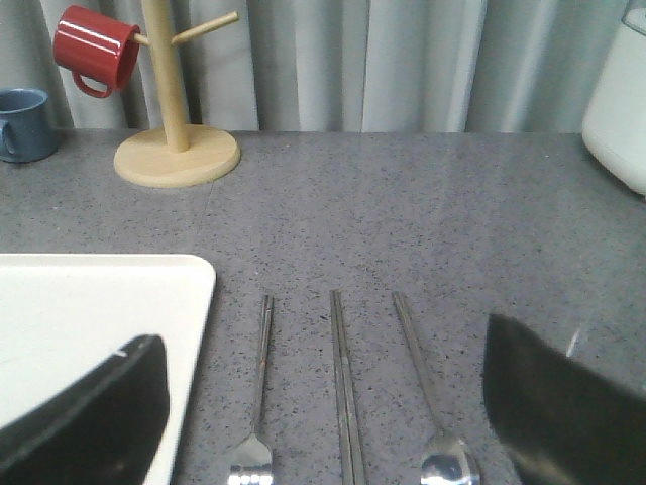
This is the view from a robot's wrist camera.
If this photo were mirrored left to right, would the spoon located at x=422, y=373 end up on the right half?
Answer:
no
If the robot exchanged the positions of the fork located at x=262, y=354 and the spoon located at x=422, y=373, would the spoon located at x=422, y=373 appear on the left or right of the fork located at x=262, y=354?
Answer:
left
